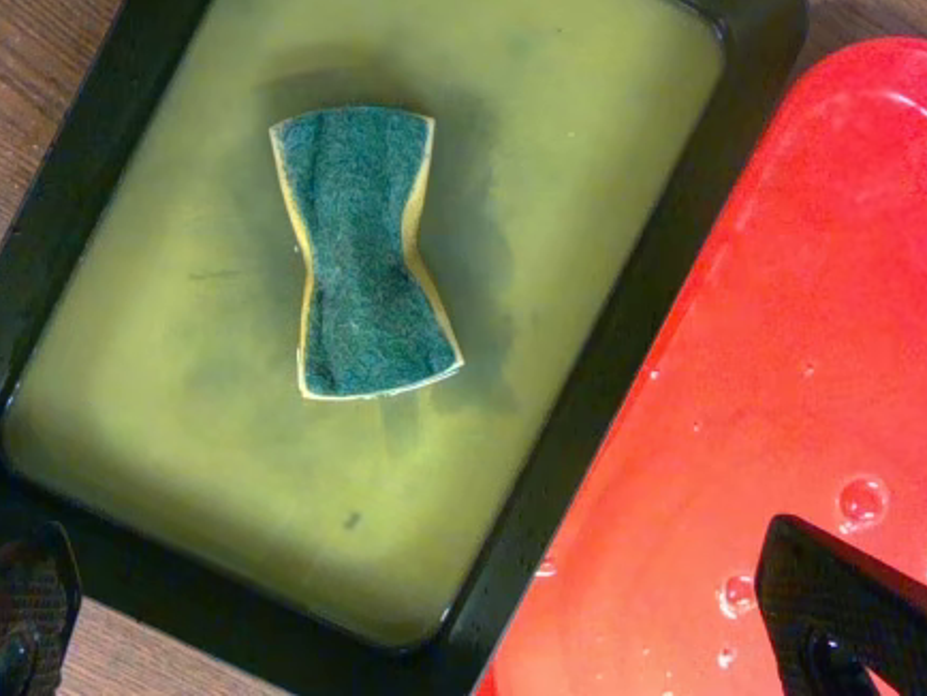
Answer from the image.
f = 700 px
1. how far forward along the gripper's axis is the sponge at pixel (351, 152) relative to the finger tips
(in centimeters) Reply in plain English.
Measured along the approach axis, the fingertips are short of the sponge at pixel (351, 152) by 14.5 centimeters.
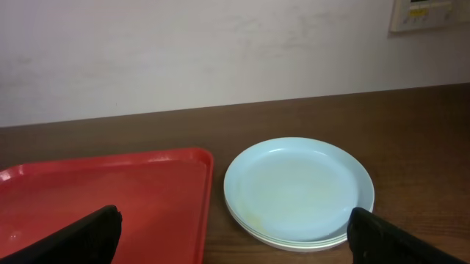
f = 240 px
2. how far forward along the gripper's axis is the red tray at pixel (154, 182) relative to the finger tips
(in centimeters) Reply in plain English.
Measured along the approach axis, the fingertips are short of the red tray at pixel (154, 182) by 23.9 centimeters.
